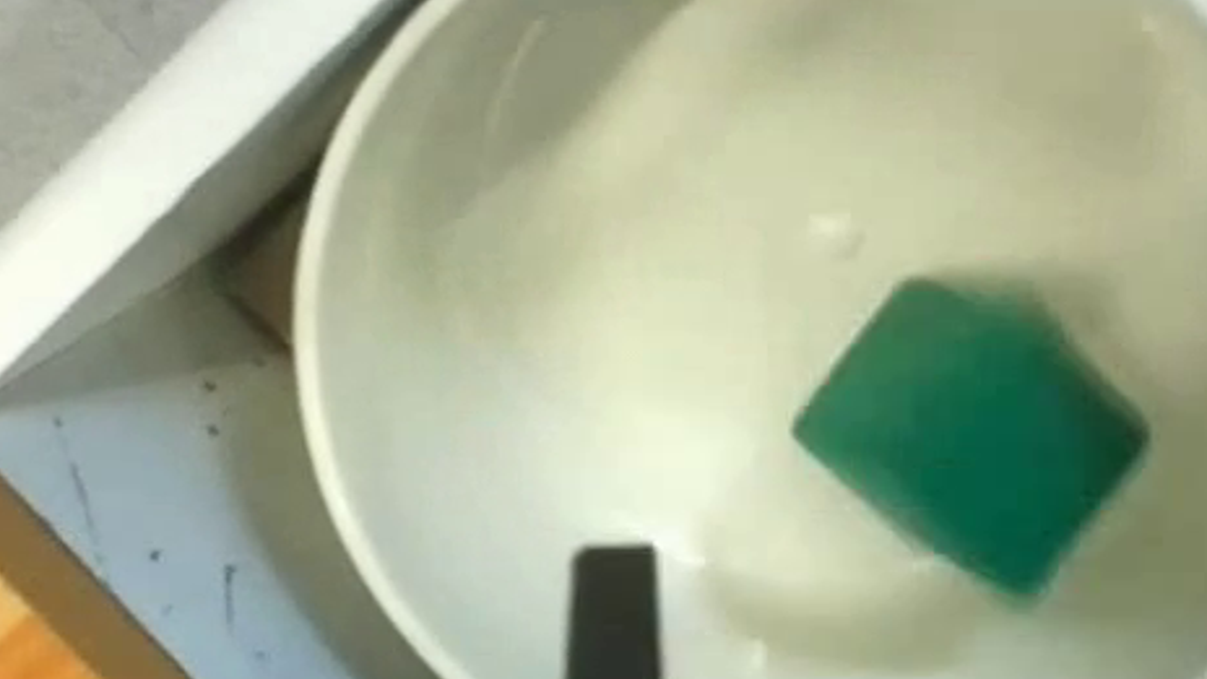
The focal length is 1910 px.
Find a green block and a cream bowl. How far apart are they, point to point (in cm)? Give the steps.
Green block: at (979, 433), depth ~ 25.8 cm
Cream bowl: at (477, 191), depth ~ 25.9 cm
Gap across the image ~ 7.6 cm
Depth gap = 25.9 - 25.8 = 0.1 cm
Total distance = sqrt(gap across the image**2 + depth gap**2) = sqrt(7.6**2 + 0.1**2) = 7.6 cm
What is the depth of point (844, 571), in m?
0.286
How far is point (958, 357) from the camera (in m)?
0.259
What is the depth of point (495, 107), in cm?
24.2
